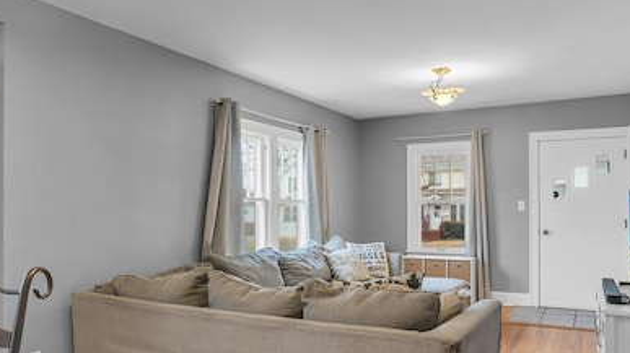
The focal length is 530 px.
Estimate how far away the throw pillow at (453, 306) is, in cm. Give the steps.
Edge pixels: (446, 291), (446, 322)
Real size ≈ 14.4 cm
Apparent size = 322 − 291 = 31 px
Depth = focal length × real size / apparent size = 530 × 14.4 / 31 = 246.2 cm
